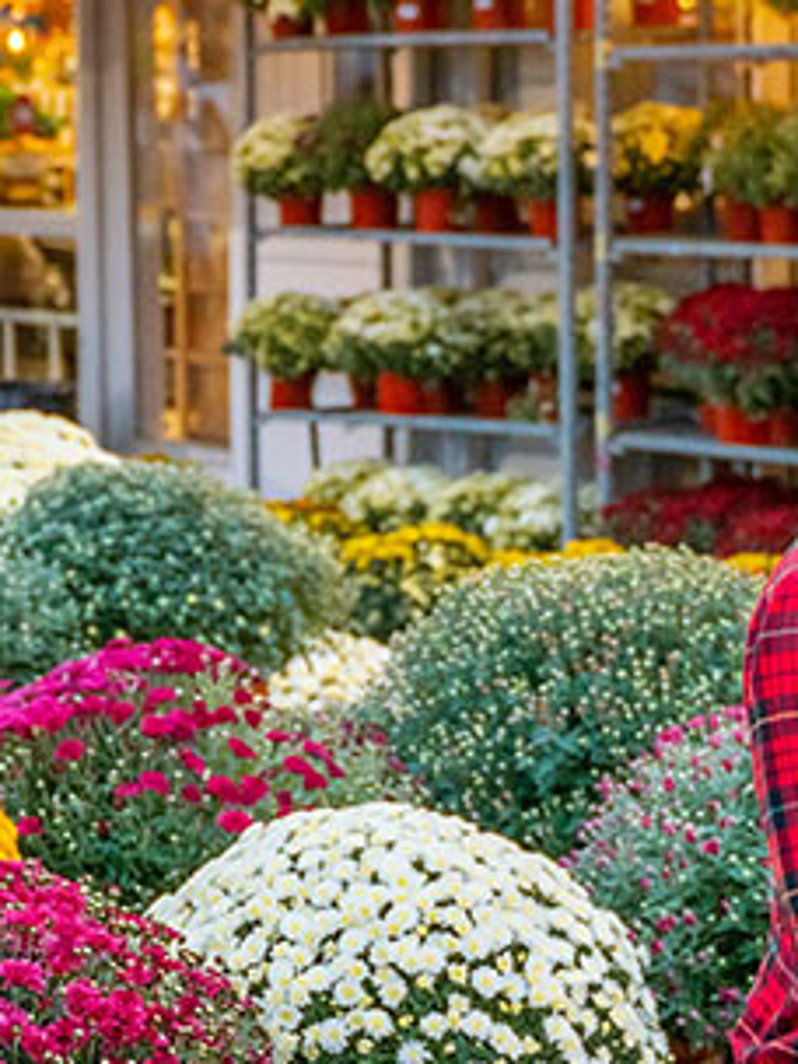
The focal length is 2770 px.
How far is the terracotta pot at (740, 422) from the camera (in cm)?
873.4
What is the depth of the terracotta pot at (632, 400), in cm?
939.8
